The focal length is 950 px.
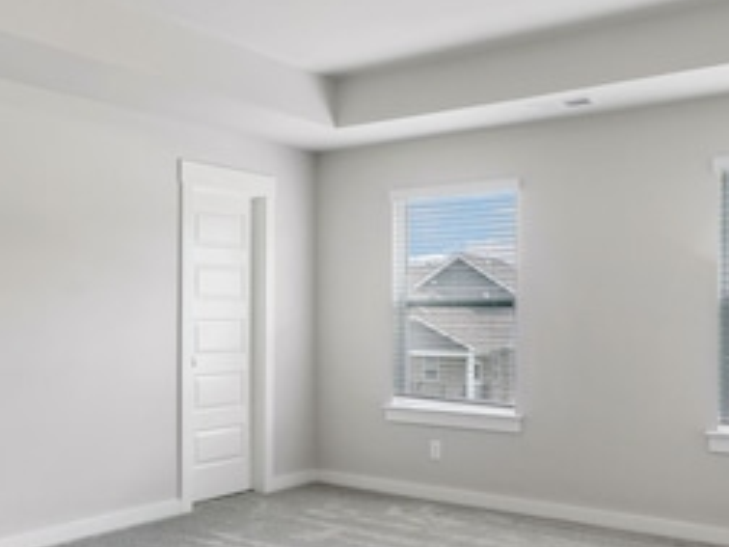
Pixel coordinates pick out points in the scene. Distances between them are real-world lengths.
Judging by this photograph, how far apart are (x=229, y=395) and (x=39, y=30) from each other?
2.87 metres

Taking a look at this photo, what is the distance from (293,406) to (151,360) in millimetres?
1428

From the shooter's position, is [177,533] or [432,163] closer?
[177,533]

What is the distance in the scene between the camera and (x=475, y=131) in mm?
6161

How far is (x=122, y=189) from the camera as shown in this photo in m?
5.27

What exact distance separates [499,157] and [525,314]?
985 mm

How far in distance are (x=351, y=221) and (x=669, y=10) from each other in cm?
261

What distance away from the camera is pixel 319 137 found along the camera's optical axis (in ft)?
20.2

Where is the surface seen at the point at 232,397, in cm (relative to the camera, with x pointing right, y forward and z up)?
(-87, 616, -82)

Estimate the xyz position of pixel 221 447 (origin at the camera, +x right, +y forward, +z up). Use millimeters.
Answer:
(-936, 6053, -1128)

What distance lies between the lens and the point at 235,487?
6.17 metres

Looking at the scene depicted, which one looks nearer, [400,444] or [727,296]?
[727,296]

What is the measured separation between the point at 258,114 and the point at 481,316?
1.96m

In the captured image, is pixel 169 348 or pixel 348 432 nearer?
pixel 169 348

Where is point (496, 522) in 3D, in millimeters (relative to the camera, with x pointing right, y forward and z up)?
(754, 5625, -1462)

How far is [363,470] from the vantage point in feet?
21.6

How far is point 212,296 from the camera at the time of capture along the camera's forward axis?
6.02m

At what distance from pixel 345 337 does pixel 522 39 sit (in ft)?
8.06

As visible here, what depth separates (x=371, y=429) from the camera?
6560mm

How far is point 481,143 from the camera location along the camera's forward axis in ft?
20.2

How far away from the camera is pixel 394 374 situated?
257 inches
